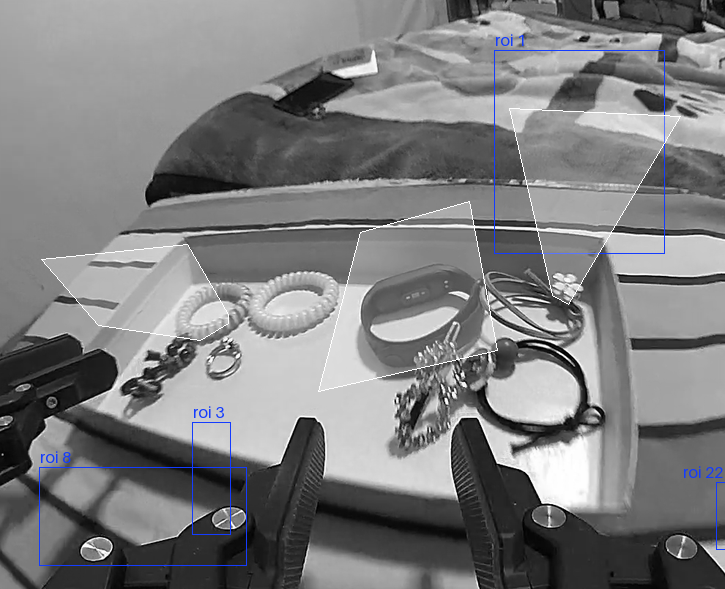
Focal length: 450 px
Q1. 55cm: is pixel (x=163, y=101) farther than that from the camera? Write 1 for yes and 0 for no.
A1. 1

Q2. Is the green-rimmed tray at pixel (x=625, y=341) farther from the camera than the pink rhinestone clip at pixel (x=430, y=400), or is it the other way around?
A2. pink rhinestone clip

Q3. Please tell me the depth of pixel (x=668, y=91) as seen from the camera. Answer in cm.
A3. 60.9

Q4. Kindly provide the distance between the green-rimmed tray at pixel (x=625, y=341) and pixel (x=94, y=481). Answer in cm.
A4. 26.6

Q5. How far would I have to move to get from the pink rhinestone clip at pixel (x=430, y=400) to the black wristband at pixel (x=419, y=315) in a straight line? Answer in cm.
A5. 5.6

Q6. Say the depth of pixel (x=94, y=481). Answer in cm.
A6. 19.6

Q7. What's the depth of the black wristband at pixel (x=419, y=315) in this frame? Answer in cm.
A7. 24.1

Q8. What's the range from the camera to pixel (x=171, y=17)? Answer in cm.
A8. 124.2

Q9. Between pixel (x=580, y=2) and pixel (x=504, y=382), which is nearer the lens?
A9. pixel (x=504, y=382)

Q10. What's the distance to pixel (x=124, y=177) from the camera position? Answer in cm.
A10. 135.8

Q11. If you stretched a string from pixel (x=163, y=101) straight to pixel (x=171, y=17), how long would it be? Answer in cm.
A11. 31.2

